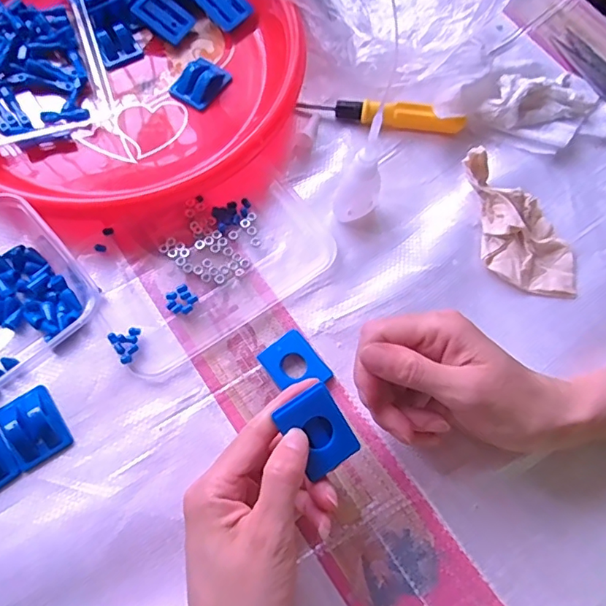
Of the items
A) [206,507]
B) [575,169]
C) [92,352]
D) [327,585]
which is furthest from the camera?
[575,169]

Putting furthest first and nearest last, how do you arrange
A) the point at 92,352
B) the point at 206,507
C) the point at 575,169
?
the point at 575,169
the point at 92,352
the point at 206,507

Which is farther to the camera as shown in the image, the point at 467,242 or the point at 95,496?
the point at 467,242

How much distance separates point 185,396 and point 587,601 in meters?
0.268

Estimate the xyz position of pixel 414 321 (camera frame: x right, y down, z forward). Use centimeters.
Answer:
(6.2, 1.0, 29.3)

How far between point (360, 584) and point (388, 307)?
0.577 feet

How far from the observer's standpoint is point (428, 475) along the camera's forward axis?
0.326m

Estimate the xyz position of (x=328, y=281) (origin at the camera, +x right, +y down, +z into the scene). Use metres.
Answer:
(0.018, -0.015, 0.373)

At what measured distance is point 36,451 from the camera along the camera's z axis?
1.024 ft

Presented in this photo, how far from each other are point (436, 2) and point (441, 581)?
411mm

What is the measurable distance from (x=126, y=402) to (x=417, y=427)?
0.183 meters

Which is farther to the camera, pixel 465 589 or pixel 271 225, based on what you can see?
pixel 271 225

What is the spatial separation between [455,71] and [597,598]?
37.3cm

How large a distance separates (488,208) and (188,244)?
220mm

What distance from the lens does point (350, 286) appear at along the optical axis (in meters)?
0.372

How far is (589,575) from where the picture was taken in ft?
1.027

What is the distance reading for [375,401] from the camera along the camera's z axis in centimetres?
29.4

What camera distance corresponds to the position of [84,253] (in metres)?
0.362

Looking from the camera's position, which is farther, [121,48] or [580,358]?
[121,48]

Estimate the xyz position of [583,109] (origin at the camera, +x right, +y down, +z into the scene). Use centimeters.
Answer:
(22.7, -15.6, 43.5)

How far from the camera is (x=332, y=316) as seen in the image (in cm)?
36.3

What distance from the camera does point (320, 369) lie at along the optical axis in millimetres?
344

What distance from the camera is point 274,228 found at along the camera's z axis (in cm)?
38.4
